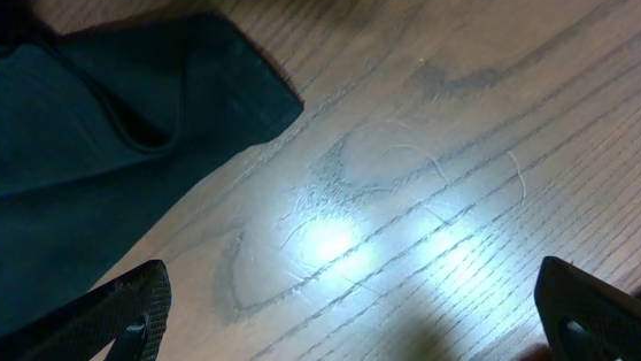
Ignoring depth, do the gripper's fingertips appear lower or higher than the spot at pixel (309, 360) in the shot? Higher.
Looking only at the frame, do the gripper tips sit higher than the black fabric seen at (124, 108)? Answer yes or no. No.
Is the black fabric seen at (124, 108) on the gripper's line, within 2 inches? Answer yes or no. No.
